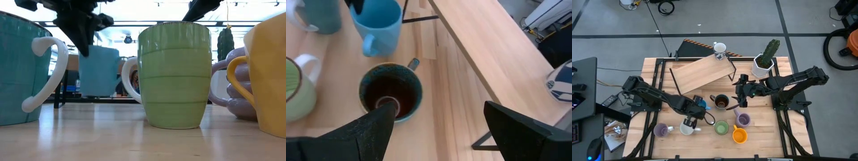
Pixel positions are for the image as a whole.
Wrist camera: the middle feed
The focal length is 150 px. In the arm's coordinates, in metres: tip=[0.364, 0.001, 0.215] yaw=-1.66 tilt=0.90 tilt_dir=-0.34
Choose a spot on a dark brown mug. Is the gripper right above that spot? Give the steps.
Dark brown mug: at (391, 91)
Going straight down, the gripper lands at: (400, 140)
Offset right in the picture ≈ -0.033 m
Offset up in the picture ≈ 0.090 m
Picture right, in the arm's axes = (cos(yaw), sin(yaw)) = (cos(-1.66), sin(-1.66)) = (-0.089, -0.996)
Picture up, in the arm's axes = (-sin(yaw), cos(yaw)) = (0.996, -0.089)
Move = offset right × picture right + offset up × picture up = -0.033 × (-0.089, -0.996) + 0.090 × (0.996, -0.089) = (0.093, 0.025) m
Target = tip + move = (0.364, 0.001) + (0.093, 0.025) = (0.457, 0.026) m
Length of the move = √(0.093² + 0.025²) = 0.096 m
Lined up (within 0.02 m)? 0.096 ≥ 0.02, so no
